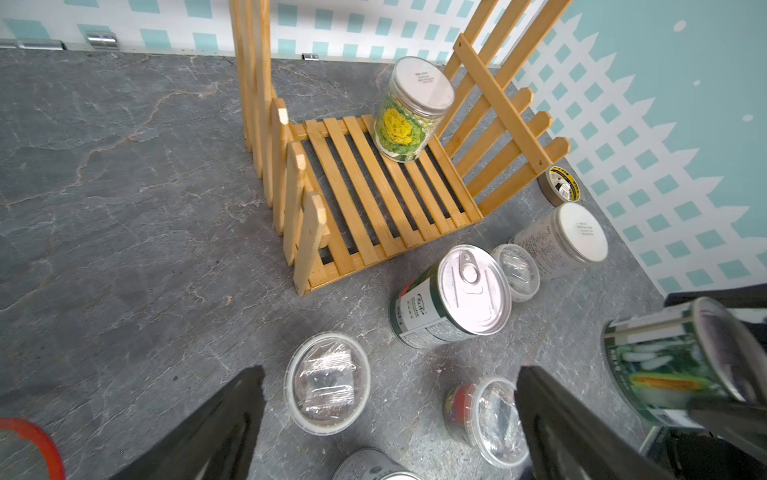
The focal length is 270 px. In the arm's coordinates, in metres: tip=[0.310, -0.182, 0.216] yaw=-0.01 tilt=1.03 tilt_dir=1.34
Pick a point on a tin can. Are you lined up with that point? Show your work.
Tin can: pixel (454, 305)
Where the gripper would land if lowered vertically: (326, 390)
Gap right in the image ≈ 0.089 m
Gap up in the image ≈ 0.057 m
Image right, in the arm's axes = (cos(yaw), sin(yaw)) = (cos(-0.01), sin(-0.01)) = (1.000, -0.010)
Image up, in the arm's axes = (-sin(yaw), cos(yaw)) = (0.010, 1.000)
Move = gap right × image right + gap up × image up = 0.089 × (1.000, -0.010) + 0.057 × (0.010, 1.000) = (0.090, 0.056) m
Goal = tip + move = (0.310, -0.182) + (0.090, 0.056) = (0.400, -0.126) m
Length of the move = √(0.090² + 0.056²) = 0.106 m
Lined up (within 0.02 m)? 0.106 ≥ 0.02, so no
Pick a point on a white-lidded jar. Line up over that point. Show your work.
White-lidded jar: pixel (565, 241)
Where the gripper would land if lowered vertically: (326, 390)
Gap right in the image ≈ 0.283 m
Gap up in the image ≈ 0.158 m
Image right, in the arm's axes = (cos(yaw), sin(yaw)) = (cos(-0.01), sin(-0.01)) = (1.000, -0.010)
Image up, in the arm's axes = (-sin(yaw), cos(yaw)) = (0.010, 1.000)
Move = gap right × image right + gap up × image up = 0.283 × (1.000, -0.010) + 0.158 × (0.010, 1.000) = (0.285, 0.155) m
Goal = tip + move = (0.310, -0.182) + (0.285, 0.155) = (0.595, -0.027) m
Length of the move = √(0.285² + 0.155²) = 0.324 m
Lined up to begin with (within 0.02 m)? 0.324 ≥ 0.02, so no
